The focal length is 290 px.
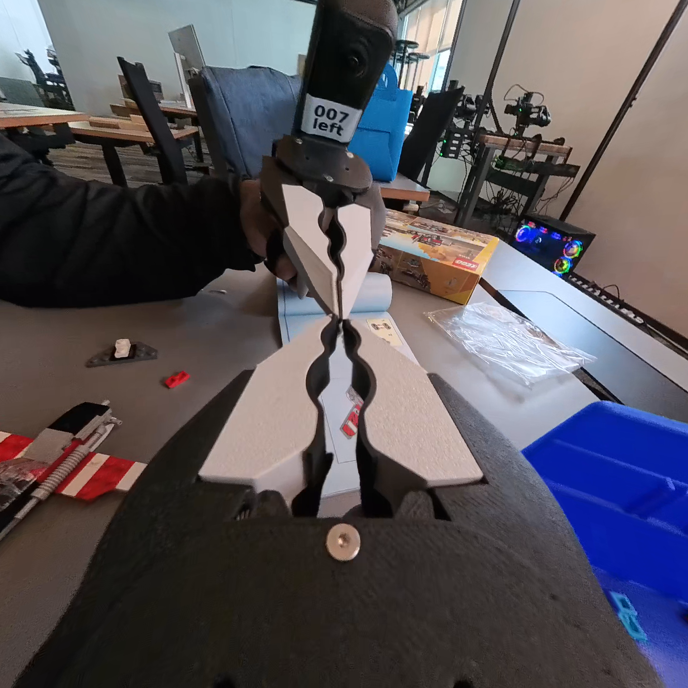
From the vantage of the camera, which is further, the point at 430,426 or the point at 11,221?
the point at 11,221

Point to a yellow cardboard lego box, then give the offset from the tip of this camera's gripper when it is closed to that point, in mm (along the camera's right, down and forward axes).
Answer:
(431, 257), offset (118, -101, 230)

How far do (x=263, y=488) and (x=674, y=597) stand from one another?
0.774ft

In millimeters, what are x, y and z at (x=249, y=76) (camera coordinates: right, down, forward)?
(-276, -784, 846)

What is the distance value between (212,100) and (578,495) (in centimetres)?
106.9

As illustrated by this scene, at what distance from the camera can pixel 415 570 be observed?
4.7 cm

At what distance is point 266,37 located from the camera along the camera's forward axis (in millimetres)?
4686

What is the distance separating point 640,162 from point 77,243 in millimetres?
3275

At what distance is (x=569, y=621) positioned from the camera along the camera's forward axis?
0.140 ft

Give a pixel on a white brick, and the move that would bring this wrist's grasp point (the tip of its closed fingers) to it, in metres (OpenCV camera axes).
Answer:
[123,352], offset (-0.178, 0.021, 0.082)

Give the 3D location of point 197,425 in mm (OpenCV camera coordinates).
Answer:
(-38, 21, 76)

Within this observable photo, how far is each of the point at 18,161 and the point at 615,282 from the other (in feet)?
10.449

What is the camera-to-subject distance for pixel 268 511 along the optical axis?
2.27 inches

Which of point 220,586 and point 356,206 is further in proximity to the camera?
point 356,206

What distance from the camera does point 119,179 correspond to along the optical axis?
2163mm

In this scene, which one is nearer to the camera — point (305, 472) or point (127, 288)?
point (305, 472)

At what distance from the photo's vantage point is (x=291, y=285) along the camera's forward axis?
258mm

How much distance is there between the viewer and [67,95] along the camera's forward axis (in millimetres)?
4486

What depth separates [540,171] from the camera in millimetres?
2260
